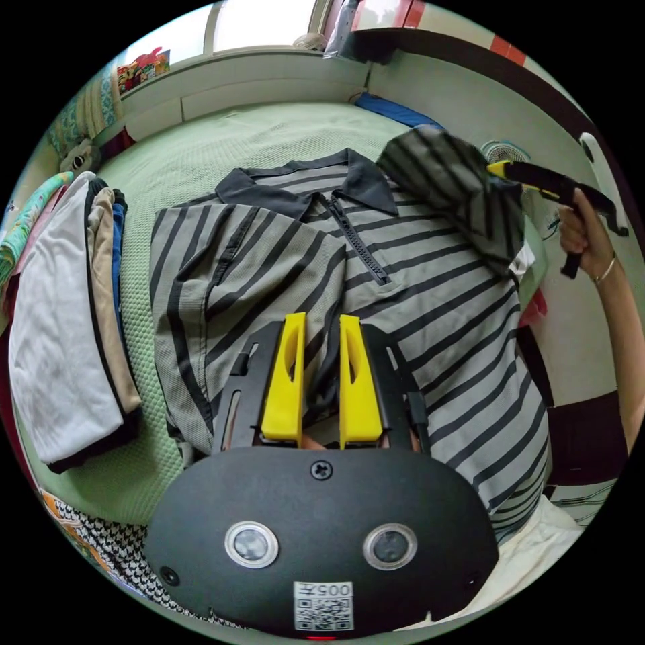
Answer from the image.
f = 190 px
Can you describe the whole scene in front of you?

A grey and black striped shirt with a dark collar and a zip is spread out on a light green bedcover, with folded clothes to its left. My black gripper with yellow fingers is in the foreground. On the right, a person's hand holds another black and yellow gripper near the shirt's sleeve.

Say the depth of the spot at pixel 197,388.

About 123 mm from the camera.

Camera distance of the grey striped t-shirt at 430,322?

The depth is 175 mm.

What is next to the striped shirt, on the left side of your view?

A stack of folded clothes

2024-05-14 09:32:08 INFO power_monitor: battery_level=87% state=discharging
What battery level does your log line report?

87%

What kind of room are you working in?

A bedroom

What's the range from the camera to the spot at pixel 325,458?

About 49 mm from the camera.

